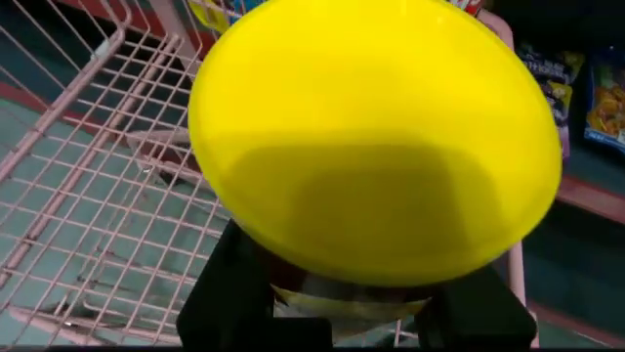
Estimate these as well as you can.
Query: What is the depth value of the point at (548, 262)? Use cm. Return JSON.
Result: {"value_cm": 86.2}
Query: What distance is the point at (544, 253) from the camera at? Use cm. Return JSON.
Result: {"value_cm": 87.1}
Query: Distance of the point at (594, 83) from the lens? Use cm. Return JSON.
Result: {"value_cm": 52.4}
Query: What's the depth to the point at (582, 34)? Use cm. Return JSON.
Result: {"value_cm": 58.1}
